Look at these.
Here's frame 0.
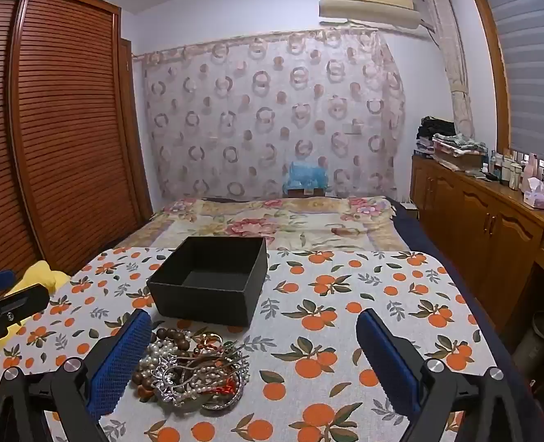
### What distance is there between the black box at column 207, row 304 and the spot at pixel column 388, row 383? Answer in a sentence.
I'd say 0.235 m.

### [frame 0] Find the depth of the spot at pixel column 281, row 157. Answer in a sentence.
That's 2.136 m.

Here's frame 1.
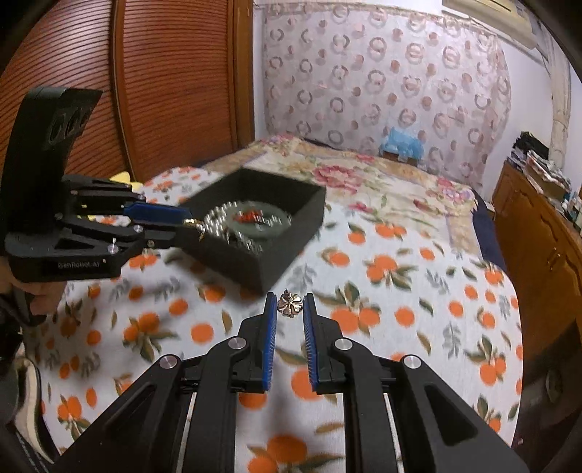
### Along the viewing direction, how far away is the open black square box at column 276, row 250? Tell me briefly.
Roughly 0.188 m from the viewpoint.

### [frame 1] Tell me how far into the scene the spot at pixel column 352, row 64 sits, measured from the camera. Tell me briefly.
Around 1.386 m.

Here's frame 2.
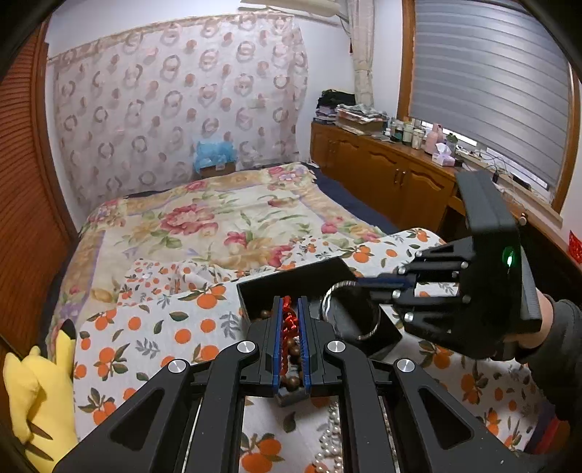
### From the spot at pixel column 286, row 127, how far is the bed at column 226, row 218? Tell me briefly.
Approximately 1.384 m.

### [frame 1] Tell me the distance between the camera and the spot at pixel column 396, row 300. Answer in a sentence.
I'd estimate 0.196 m.

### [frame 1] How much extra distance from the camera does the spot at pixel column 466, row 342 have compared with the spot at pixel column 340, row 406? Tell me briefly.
0.022 m, approximately.

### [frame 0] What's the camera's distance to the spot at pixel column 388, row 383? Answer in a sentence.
That's 0.069 m.

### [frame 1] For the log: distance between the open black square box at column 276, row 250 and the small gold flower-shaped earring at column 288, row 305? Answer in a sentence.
It's about 0.074 m.

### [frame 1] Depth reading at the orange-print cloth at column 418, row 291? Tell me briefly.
Roughly 0.201 m.

